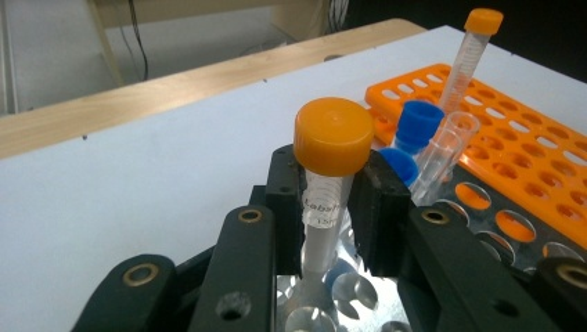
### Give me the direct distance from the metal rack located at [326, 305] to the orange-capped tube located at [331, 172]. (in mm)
60

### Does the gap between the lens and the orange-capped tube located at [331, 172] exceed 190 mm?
no

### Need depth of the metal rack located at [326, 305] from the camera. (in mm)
116

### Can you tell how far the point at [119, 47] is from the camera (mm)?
1347

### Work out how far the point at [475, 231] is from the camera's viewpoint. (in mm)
146

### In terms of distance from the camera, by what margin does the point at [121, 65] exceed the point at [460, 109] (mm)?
1129

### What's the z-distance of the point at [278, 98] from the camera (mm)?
344

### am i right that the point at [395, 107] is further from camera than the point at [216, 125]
no

